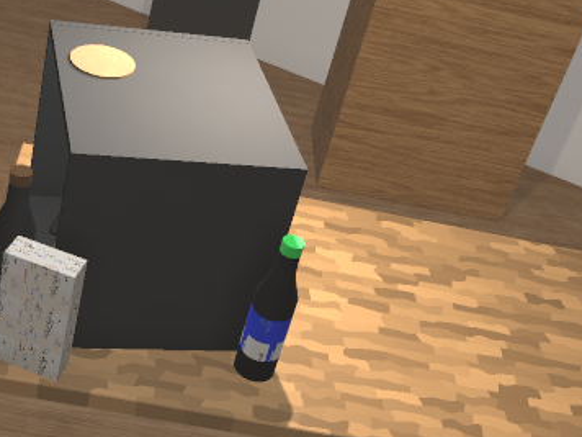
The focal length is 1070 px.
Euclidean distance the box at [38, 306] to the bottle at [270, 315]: 1 ft
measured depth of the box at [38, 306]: 4 ft
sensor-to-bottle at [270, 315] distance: 5 ft
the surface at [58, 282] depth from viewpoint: 4 ft
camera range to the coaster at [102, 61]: 5 ft
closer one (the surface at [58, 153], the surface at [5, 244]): the surface at [5, 244]
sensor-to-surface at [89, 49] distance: 5 ft
